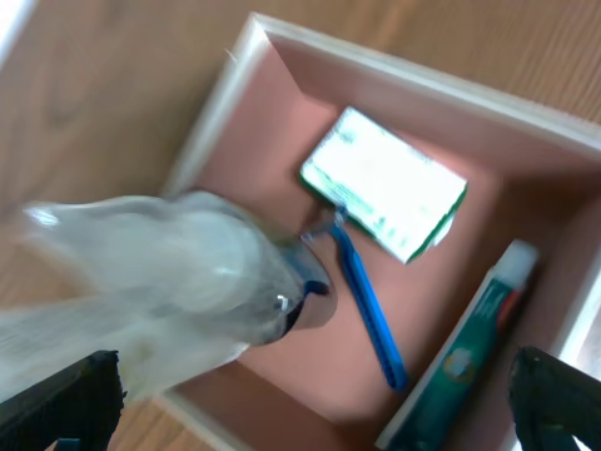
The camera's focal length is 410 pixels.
Question: Of the two, the toothpaste tube at (472, 357) and the blue razor at (366, 301), which is closest to the camera? Tell me briefly.
Answer: I'd say the toothpaste tube.

Question: Of the two, the spot at pixel (133, 375) and the green-and-white soap packet at (385, 184), which is closest to the camera? Tell me briefly.
Answer: I'd say the spot at pixel (133, 375).

Question: Of the two, the spot at pixel (451, 208) and the spot at pixel (308, 383), which is closest to the camera? Tell me briefly.
Answer: I'd say the spot at pixel (451, 208).

Question: How far does the spot at pixel (364, 427) lie from the point of view of this shot? Round it. Tell me briefly.
Answer: Depth: 25 centimetres.

Question: Estimate depth: the spot at pixel (450, 266). Round it. Tell me briefly.
Answer: About 25 centimetres.

Question: Please report the distance between the lens and the spot at pixel (249, 63). Round it. Tell me briefly.
Answer: Its depth is about 21 centimetres.

Question: How far does the camera sit from the spot at pixel (220, 390)? Round it. Tell me briefly.
Answer: That's 23 centimetres.

